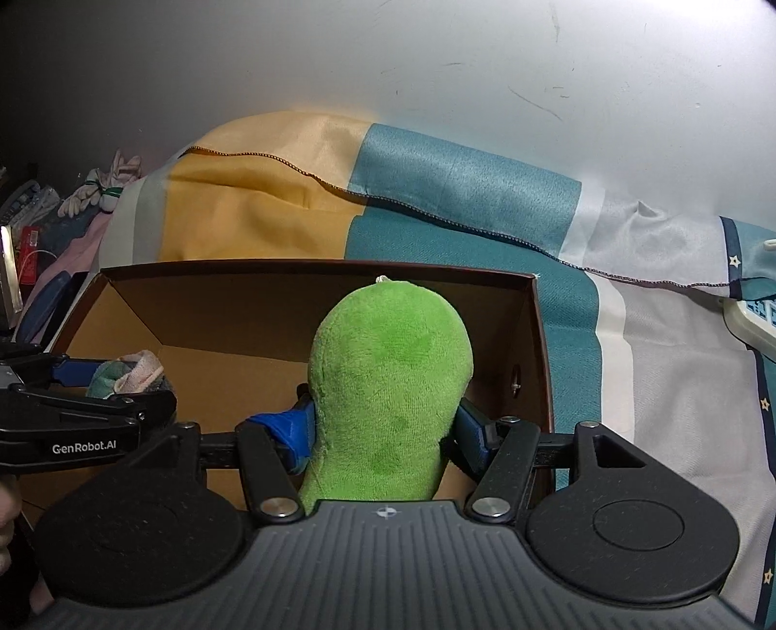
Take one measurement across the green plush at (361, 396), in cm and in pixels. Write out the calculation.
True size ≈ 5.1 cm
Edge pixels: (310, 393), (458, 403)
Size in the image = √((458 - 310)² + (403 - 393)²) = 148 px
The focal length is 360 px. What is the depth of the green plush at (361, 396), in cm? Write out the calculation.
Distance from the camera = focal length × true size / size in the image = 360 × 5.1 / 148 = 12.4 cm
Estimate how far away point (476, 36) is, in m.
0.263
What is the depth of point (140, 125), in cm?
44.8
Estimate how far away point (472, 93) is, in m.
0.313
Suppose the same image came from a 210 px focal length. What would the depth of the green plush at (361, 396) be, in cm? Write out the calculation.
Distance from the camera = focal length × true size / size in the image = 210 × 5.1 / 148 = 7.2 cm
